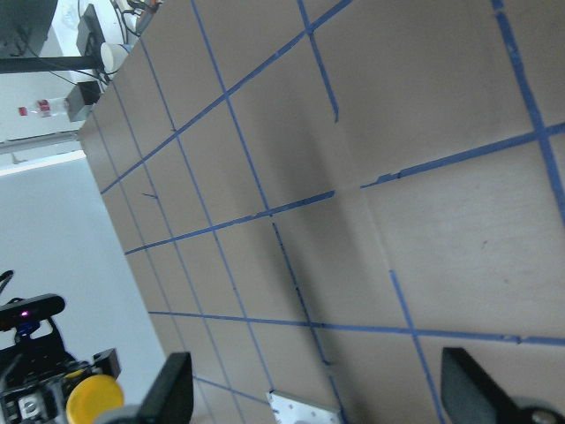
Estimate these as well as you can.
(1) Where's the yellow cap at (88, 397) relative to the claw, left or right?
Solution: left
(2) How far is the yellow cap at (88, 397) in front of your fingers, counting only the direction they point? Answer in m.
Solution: 0.145 meters
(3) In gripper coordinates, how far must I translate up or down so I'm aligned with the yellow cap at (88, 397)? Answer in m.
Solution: down 0.101 meters
